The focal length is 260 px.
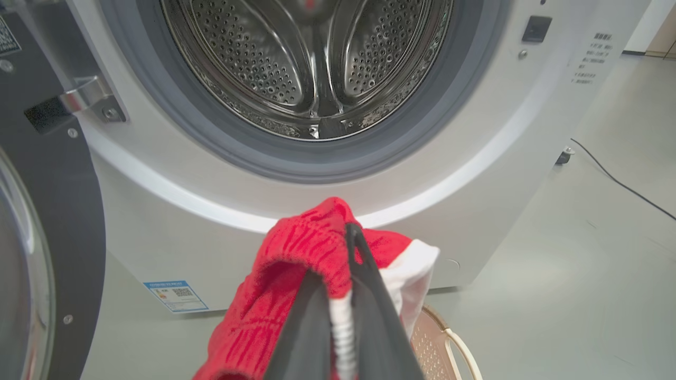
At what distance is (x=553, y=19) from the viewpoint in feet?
0.70

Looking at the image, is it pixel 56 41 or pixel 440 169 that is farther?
pixel 440 169

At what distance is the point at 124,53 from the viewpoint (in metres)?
0.20

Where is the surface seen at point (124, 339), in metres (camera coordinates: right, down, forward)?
(-0.364, 0.261, 0.427)

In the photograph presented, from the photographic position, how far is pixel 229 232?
1.104 ft

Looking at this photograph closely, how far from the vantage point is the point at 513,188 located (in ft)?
1.07

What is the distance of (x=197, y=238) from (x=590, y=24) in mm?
465

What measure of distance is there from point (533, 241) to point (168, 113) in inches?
29.54

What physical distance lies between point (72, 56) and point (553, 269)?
2.645 feet

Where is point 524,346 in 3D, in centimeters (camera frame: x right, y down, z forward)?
(31.6, 27.2, 43.0)

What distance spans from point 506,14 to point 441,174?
0.561ft

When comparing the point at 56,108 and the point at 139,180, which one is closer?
the point at 56,108

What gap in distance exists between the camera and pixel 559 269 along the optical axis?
0.55 metres

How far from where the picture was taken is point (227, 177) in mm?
302

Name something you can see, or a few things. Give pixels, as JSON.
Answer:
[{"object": "thin black cable", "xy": [636, 193]}]

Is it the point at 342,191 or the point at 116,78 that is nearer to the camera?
the point at 116,78

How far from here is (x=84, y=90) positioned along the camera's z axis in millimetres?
192

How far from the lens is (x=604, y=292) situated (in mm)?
508
